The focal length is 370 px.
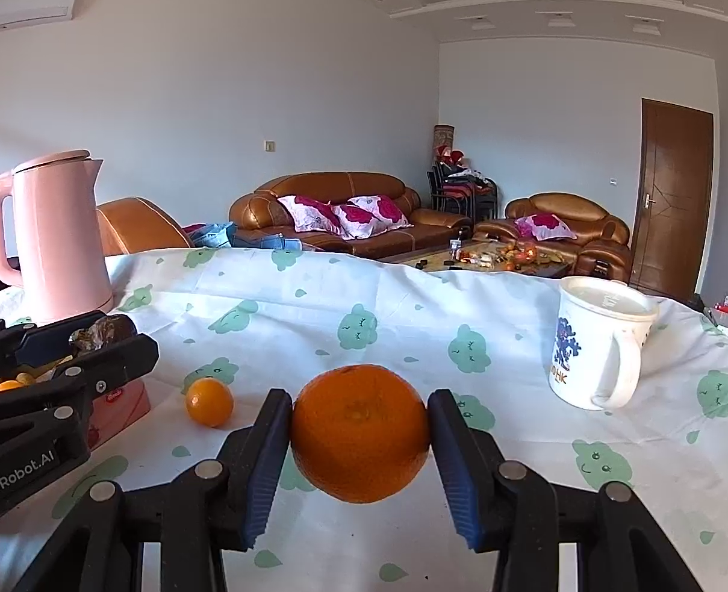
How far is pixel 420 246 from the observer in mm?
2906

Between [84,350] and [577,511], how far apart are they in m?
0.193

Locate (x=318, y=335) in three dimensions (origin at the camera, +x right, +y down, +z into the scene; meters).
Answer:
(-0.048, 0.041, 0.387)

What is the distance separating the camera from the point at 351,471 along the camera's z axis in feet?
0.319

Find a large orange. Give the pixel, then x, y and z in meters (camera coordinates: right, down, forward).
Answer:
[360, 439], at (-0.001, 0.040, 0.098)

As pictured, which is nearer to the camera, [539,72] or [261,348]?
[261,348]

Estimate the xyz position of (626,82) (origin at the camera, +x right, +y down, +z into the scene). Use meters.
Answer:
(2.825, -2.298, 2.719)

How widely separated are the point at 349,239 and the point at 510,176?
2.458 metres

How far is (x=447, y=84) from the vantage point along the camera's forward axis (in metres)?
4.112

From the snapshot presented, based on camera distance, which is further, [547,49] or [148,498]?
[547,49]

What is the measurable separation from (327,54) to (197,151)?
5.258 ft

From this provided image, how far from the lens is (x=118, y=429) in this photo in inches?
8.67

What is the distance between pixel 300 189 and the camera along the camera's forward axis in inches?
111.67

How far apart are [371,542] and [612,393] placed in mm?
200

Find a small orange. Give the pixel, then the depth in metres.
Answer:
(210, 401), 0.235 metres

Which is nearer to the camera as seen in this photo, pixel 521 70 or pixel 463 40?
pixel 521 70

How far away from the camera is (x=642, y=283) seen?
3.164m

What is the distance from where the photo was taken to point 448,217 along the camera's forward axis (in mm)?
3520

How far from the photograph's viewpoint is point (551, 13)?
2.555 m
